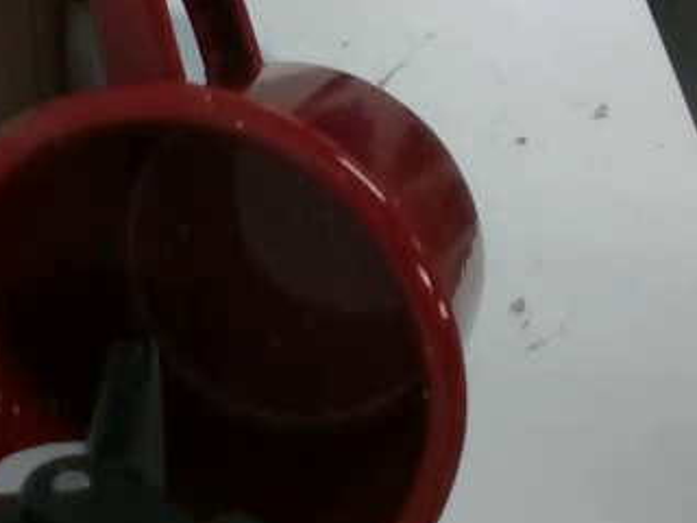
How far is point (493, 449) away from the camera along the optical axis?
507mm

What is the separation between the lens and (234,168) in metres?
0.291

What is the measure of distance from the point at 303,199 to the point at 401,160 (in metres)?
0.064

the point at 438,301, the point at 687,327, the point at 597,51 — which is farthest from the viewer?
the point at 597,51

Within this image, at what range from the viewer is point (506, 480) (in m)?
0.500

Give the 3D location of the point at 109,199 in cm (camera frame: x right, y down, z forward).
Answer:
(-5.1, -1.3, 28.0)

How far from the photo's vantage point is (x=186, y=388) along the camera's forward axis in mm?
303

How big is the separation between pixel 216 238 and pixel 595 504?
0.831 ft

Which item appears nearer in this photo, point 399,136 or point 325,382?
point 399,136

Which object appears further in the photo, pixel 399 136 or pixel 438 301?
pixel 399 136

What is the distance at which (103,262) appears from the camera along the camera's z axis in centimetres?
28.4

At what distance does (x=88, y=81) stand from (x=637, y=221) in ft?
1.306

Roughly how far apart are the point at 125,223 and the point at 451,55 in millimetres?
390

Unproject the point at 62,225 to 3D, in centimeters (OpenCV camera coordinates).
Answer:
(-5.8, -0.7, 26.3)

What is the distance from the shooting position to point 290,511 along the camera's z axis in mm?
270

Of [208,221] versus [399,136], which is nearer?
[399,136]

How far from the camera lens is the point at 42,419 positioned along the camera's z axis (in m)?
0.257

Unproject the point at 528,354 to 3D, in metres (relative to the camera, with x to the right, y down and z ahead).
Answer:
(0.072, 0.037, 0.540)

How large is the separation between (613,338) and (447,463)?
0.357 meters

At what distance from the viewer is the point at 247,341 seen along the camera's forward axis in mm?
304

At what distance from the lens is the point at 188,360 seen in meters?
0.304

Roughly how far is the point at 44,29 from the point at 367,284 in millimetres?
98

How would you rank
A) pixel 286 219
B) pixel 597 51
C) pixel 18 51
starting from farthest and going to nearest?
pixel 597 51, pixel 286 219, pixel 18 51
